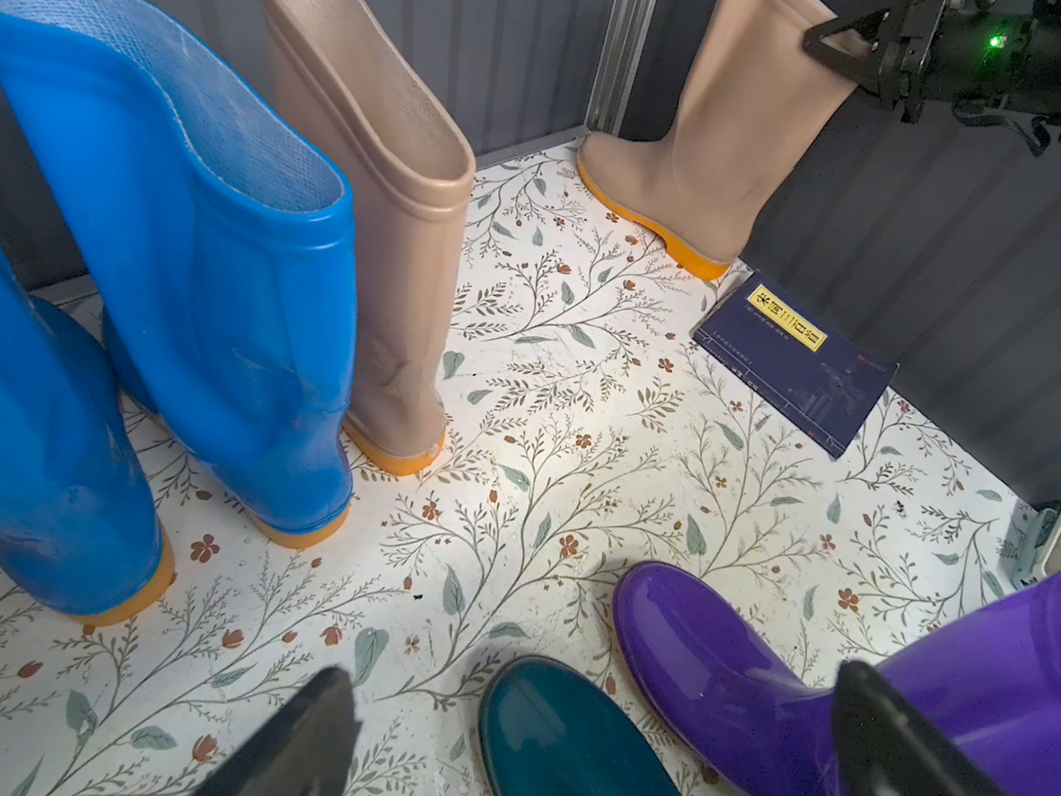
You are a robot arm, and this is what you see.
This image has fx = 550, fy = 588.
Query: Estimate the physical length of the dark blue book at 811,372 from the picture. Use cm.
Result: Roughly 18.5 cm.
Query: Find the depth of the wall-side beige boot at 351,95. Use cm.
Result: 22.4 cm or so.
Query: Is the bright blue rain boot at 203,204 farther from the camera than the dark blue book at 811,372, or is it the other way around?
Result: The dark blue book, by depth.
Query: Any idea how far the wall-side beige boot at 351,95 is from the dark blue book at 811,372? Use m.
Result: The distance is about 0.498 m.
